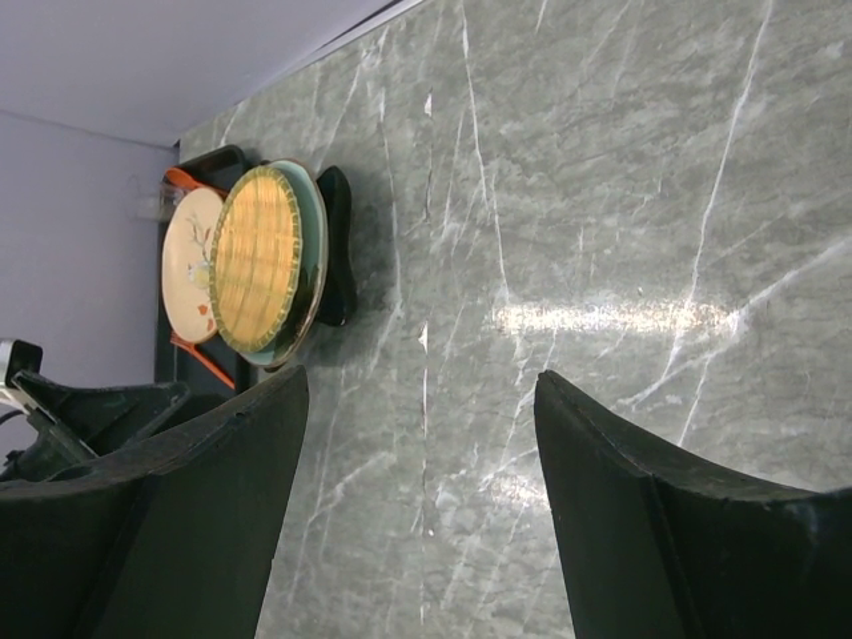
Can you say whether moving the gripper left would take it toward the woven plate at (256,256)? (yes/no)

Yes.

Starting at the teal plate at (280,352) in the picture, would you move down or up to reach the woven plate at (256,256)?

Up.

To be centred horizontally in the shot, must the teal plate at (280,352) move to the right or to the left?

Right.

